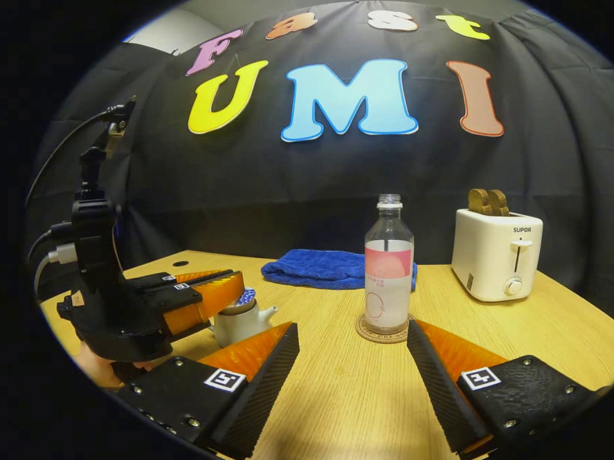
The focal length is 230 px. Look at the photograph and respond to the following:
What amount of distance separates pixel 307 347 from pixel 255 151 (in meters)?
0.531

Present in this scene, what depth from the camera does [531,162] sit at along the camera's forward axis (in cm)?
32.1

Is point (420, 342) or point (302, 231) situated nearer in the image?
point (420, 342)

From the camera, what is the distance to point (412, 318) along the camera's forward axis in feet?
0.829

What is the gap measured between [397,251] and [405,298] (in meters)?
0.069

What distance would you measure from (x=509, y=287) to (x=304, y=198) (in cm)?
47.7

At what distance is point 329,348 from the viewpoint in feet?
0.721

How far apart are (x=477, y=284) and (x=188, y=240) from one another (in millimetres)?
836

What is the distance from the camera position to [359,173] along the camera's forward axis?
0.480 m

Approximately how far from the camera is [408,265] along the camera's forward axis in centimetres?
20.8

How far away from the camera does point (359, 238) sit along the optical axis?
0.512 m

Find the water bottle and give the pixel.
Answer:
[388, 267]

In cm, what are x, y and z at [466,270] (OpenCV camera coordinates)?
(27.4, 8.3, 30.2)

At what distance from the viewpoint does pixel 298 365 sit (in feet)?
0.639

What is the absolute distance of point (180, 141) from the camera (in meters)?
0.658

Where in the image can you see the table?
(351, 398)

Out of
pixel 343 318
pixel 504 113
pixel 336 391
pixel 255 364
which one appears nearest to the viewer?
pixel 255 364

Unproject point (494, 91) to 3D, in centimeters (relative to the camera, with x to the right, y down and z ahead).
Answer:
(49.3, -46.4, 32.0)
